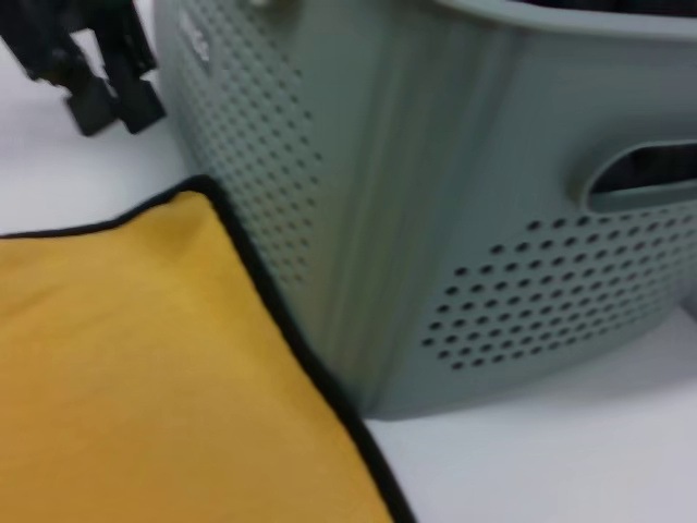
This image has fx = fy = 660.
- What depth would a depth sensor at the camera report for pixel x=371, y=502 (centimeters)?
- 26.7 cm
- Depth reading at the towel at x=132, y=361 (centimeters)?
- 29.5 cm
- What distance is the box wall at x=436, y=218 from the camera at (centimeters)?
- 21.7 cm
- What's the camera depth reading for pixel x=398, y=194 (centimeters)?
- 21.7 cm
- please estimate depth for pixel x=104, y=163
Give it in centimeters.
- 41.3 cm
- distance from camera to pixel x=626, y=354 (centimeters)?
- 35.7 cm
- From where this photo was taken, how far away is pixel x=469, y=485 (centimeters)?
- 28.6 cm
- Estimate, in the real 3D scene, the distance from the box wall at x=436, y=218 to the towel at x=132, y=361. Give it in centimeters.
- 15.9 cm
